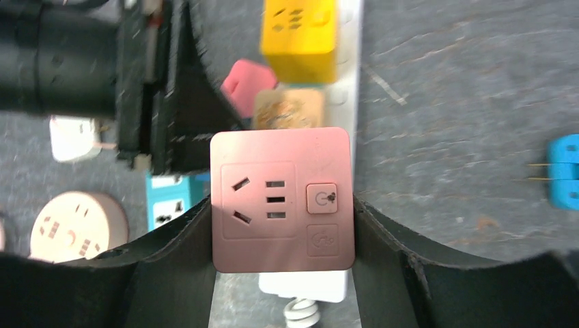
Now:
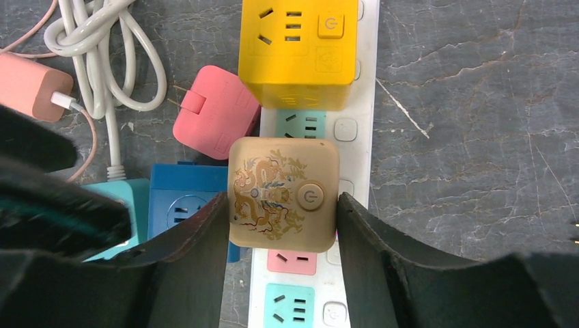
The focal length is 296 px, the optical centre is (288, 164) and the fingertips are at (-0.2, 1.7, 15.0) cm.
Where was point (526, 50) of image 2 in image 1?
[478, 36]
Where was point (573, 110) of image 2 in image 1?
[519, 77]
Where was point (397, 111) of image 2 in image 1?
[377, 87]
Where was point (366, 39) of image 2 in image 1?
[352, 35]
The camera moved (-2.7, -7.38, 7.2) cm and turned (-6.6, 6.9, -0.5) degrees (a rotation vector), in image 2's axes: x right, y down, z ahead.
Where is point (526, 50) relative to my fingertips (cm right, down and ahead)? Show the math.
Match in image 1: (478, 36)
Lens distortion: small
Without the rotation = (478, 36) rotated by (6.6, -6.9, 0.5) degrees = (441, 5)
Parallax in x = 441 - 526 = -85 px
Pixels from centre = 441 - 288 = 153 px
Depth = (focal length · move right - pixels from centre · move ahead) / parallax = (296 · (-2.7) - 153 · 7.2) / (-85) = (-799.2 - 1101.6) / (-85) = -1900.8 / (-85) = 22.4 cm
Right of the camera ≈ 18.3 cm
Down from the camera ≈ -8.7 cm
Offset = (right, down, depth) - fingertips = (18.3, -8.7, 22.4) - (-0.2, 1.7, 15.0) = (18.5, -10.4, 7.4) cm
Is that point where the fingertips would close? no
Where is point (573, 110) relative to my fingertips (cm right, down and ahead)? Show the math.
Match in image 1: (519, 77)
Lens distortion: small
Without the rotation = (519, 77) rotated by (6.6, -6.9, 0.5) degrees = (475, 49)
Parallax in x = 475 - 573 = -98 px
Pixels from centre = 475 - 288 = 187 px
Depth = (focal length · move right - pixels from centre · move ahead) / parallax = (296 · (-2.7) - 187 · 7.2) / (-98) = (-799.2 - 1346.4) / (-98) = -2145.6 / (-98) = 21.9 cm
Right of the camera ≈ 21.3 cm
Down from the camera ≈ -4.1 cm
Offset = (right, down, depth) - fingertips = (21.3, -4.1, 21.9) - (-0.2, 1.7, 15.0) = (21.5, -5.8, 6.9) cm
Is that point where the fingertips would close? no
